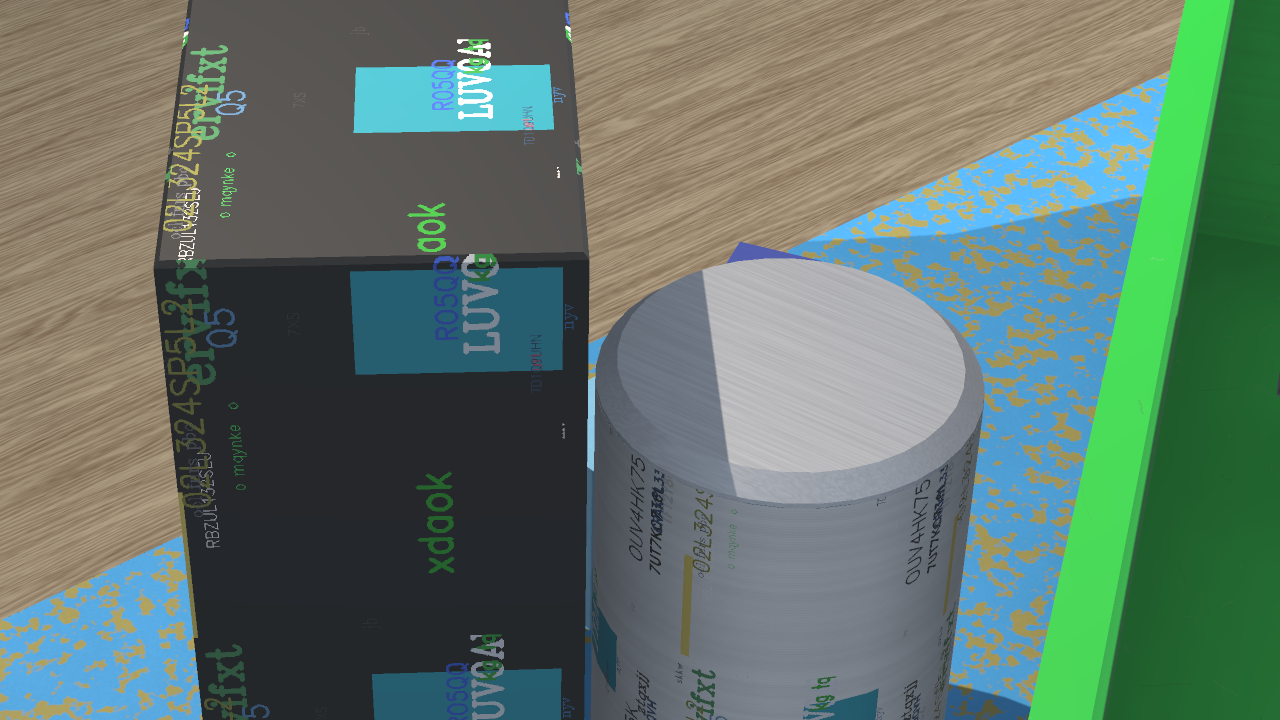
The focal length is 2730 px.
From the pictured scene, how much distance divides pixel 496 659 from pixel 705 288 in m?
0.133

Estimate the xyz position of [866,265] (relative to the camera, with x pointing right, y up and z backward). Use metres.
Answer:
(0.061, 0.025, -0.731)

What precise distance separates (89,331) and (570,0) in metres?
0.534

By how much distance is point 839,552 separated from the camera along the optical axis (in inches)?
19.66

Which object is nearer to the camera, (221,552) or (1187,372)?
(221,552)

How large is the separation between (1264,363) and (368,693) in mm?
341

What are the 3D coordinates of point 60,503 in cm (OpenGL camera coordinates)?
(-35.1, -8.7, -165.8)

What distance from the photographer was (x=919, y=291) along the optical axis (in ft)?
2.368

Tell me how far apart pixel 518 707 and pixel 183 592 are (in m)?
0.214

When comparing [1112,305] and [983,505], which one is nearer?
[983,505]

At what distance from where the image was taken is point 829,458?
495 mm

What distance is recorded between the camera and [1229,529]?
25.37 inches

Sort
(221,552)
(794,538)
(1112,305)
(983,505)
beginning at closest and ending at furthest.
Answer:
(221,552), (794,538), (983,505), (1112,305)

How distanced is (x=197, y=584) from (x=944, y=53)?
5.677ft

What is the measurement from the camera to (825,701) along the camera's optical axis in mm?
523

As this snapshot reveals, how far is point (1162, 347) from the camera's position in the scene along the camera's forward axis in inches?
13.46

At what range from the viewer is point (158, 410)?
1.730m

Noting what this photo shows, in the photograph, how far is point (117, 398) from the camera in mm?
1739

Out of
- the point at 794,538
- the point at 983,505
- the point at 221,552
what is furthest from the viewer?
the point at 983,505

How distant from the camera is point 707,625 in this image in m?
0.514

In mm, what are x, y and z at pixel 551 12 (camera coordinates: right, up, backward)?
(-14, 54, -427)

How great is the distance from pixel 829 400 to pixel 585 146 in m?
1.482

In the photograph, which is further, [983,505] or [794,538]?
[983,505]
